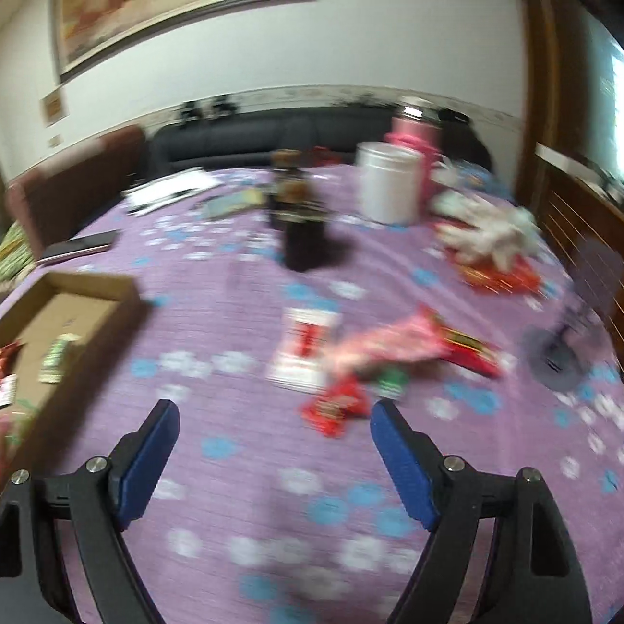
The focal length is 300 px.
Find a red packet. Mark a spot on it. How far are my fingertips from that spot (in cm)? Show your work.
Where the fingertips would meet: pixel (278, 404), depth: about 12.9 cm
Red packet: pixel (333, 406), depth: about 18.6 cm
Ahead = object depth - fingertip depth = 18.6 - 12.9 = 5.7 cm
Right of the fingertips: about 3.7 cm
Down from the fingertips: about 1.8 cm
Total distance = sqrt(ahead^2 + right^2 + down^2) = sqrt(5.7^2 + 3.7^2 + 1.8^2) = 7.0 cm
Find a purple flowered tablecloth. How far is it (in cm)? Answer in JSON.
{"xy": [230, 298], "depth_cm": 29.2}
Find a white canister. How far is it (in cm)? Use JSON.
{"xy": [388, 183], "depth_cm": 33.8}
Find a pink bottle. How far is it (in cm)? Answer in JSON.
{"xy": [414, 139], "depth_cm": 35.3}
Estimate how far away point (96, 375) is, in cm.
23.6
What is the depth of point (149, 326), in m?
0.28
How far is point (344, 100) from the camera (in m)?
1.20
